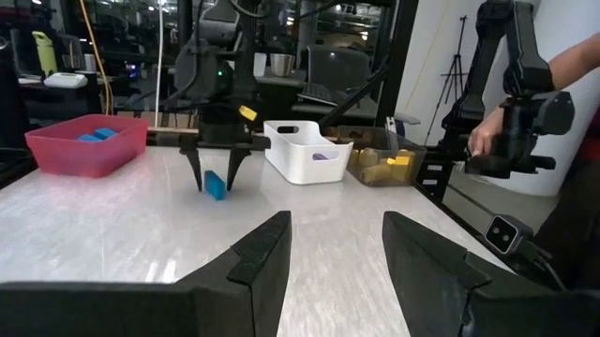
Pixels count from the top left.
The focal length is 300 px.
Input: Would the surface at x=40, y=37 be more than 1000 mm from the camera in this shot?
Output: Yep
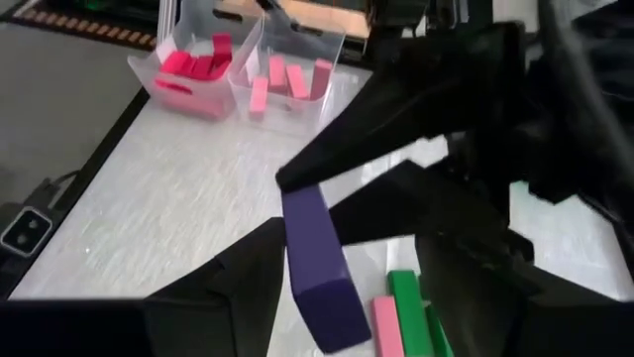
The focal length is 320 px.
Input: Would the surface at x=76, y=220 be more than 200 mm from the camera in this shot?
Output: Yep
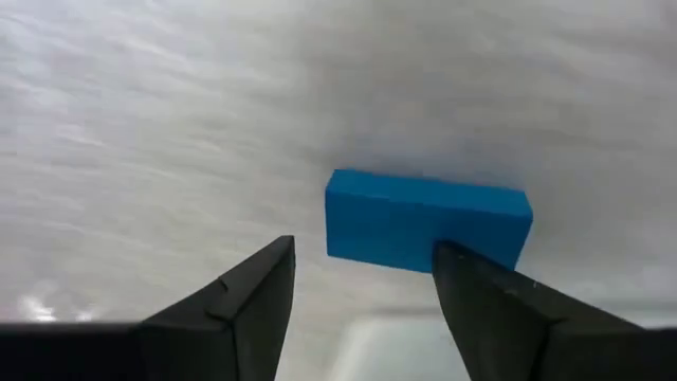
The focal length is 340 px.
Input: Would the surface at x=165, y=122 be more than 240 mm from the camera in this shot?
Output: Nope
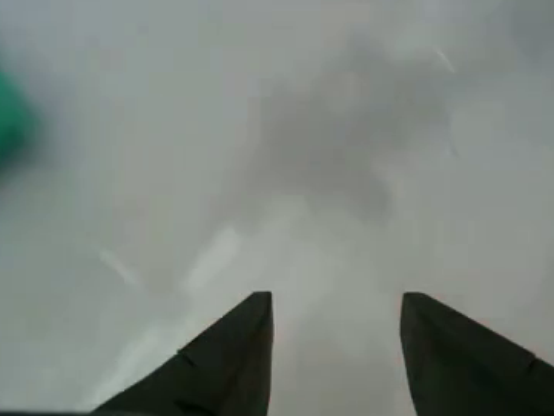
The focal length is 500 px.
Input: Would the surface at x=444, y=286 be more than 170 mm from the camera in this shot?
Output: Yep
